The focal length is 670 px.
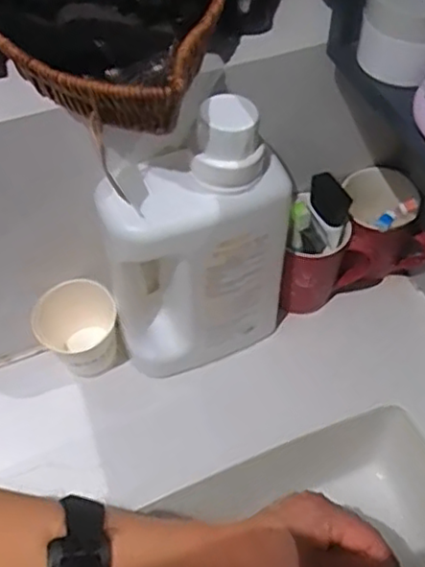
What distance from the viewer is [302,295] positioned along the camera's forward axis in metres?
0.703

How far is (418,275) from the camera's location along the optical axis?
29.36 inches

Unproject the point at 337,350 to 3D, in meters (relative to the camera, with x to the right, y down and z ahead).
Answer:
(0.131, 0.070, 0.701)

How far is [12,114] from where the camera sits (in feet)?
1.580

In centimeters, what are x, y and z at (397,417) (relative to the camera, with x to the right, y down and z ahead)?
(18.4, 13.3, 66.5)

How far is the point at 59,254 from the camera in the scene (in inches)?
25.32

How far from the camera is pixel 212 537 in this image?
1.446ft

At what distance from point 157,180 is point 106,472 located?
28.2 cm

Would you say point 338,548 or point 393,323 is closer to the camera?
point 338,548

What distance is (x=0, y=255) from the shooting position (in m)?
0.613

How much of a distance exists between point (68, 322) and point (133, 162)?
20.1cm

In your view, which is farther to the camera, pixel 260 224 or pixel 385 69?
pixel 260 224

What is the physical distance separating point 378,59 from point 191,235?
0.192 meters

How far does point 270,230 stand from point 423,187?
0.782 feet

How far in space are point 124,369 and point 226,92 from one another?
0.318 m

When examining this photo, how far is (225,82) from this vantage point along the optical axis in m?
0.527

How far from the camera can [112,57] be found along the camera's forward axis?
45.5cm

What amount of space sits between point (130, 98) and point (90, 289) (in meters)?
0.261

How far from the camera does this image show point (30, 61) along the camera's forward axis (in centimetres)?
43.8

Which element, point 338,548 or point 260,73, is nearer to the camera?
point 338,548

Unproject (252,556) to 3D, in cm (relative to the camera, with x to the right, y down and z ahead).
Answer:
(2.6, 17.3, 43.7)

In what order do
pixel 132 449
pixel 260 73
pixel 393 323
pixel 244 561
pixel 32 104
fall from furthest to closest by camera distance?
pixel 393 323
pixel 132 449
pixel 260 73
pixel 32 104
pixel 244 561

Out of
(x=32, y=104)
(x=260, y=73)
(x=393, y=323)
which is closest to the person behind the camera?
(x=32, y=104)
